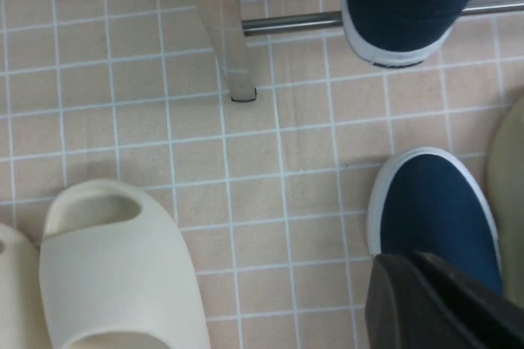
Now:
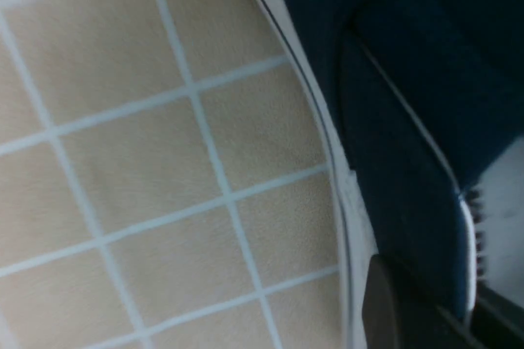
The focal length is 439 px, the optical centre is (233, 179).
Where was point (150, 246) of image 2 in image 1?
out of view
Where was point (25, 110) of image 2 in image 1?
[287, 303]
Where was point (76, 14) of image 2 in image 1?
[317, 272]
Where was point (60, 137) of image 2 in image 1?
[297, 316]
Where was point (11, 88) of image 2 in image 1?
[285, 293]
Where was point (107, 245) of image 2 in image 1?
out of view
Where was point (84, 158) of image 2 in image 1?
[304, 327]
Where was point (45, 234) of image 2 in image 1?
out of view
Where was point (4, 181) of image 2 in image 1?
[270, 329]
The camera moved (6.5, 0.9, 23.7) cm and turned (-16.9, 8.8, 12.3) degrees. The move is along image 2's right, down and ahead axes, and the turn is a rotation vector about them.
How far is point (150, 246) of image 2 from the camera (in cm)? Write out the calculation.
In image 1: out of view, so can't triangulate
Depth by eye: about 16.2 cm
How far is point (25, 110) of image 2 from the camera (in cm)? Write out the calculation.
In image 1: (287, 303)
Lens distortion: small
Corrected for the turn = (287, 303) rotated by (16.9, -8.8, -12.3) degrees = (229, 164)
Parallax in x = 229 - 25 = 204 px
Pixels from centre = 229 - 233 = -4 px
Depth = (focal length * move right - pixels from centre * move ahead) / parallax = (439 * 6.5 - (-4) * 23.7) / 204 = (2853.5 - (-94.8)) / 204 = 2948.3 / 204 = 14.5 cm
